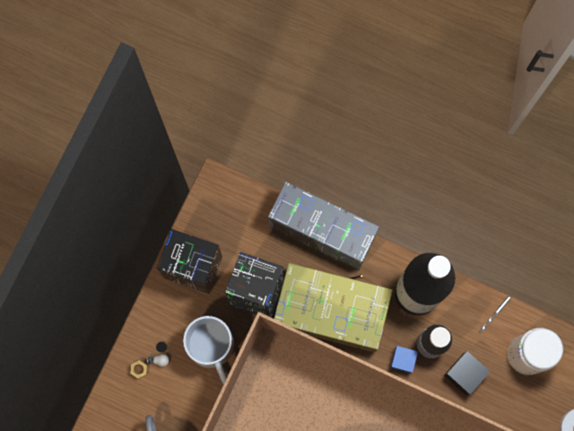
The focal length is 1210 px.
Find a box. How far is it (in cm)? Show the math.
Location: (333, 307)
Edges: (281, 294), (384, 321)
Size in pixels = √((384 − 281)² + (321 − 294)²) = 106 px
Actual size ≈ 17.1 cm
Depth = focal length × actual size ÷ size in pixels = 1210 × 17.1 ÷ 106 = 195.2 cm
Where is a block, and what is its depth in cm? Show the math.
Location: (466, 373)
Edges: (456, 385), (477, 361)
Size in pixels = √((477 − 456)² + (385 − 361)²) = 32 px
Actual size ≈ 5.2 cm
Depth = focal length × actual size ÷ size in pixels = 1210 × 5.2 ÷ 32 = 196.6 cm
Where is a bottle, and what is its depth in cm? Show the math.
Location: (433, 341)
Edges: (423, 331), (444, 352)
Size in pixels = √((444 − 423)² + (352 − 331)²) = 30 px
Actual size ≈ 4.6 cm
Depth = focal length × actual size ÷ size in pixels = 1210 × 4.6 ÷ 30 = 185.5 cm
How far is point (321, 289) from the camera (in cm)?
195.2
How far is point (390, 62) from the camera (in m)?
2.97
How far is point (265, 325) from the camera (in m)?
1.96
